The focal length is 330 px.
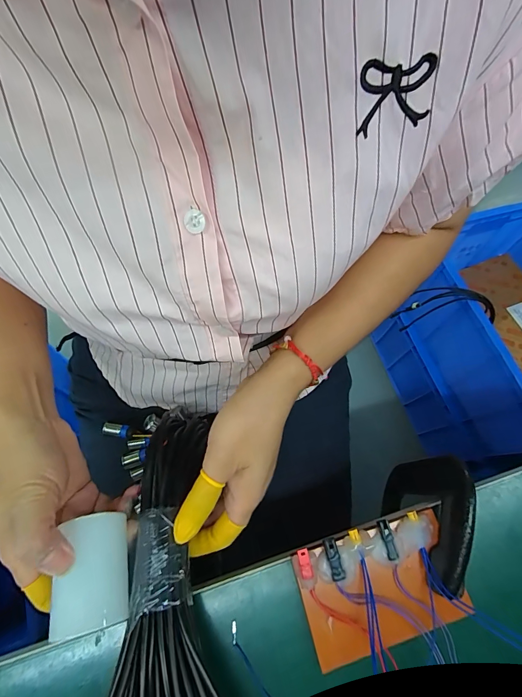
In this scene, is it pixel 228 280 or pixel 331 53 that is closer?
pixel 331 53

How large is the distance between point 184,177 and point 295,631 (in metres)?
0.310

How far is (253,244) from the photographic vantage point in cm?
19.1

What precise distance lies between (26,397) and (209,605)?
0.216 metres

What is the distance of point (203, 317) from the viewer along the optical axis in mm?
223

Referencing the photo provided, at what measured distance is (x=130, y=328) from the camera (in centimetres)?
23.6

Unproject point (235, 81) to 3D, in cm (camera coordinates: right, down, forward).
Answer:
(-1.1, -11.8, 14.7)

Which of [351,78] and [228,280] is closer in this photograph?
[351,78]

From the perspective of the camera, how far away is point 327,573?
24.3 cm

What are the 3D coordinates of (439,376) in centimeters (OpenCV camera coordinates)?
(45.7, 7.1, 85.0)

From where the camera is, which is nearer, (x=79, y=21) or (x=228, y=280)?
(x=79, y=21)

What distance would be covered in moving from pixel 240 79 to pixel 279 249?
0.079 m

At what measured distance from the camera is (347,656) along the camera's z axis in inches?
9.01

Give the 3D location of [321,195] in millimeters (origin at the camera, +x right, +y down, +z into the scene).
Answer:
(32, -81, 178)

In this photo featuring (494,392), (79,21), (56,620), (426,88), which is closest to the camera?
(79,21)

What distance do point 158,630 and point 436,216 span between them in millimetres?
348

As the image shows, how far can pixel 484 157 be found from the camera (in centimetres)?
21.4

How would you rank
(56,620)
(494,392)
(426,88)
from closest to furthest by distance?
1. (426,88)
2. (56,620)
3. (494,392)

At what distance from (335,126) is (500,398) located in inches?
29.23

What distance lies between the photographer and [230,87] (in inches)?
5.84

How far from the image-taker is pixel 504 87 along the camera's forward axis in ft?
0.587

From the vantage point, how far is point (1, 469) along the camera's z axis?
0.770 feet
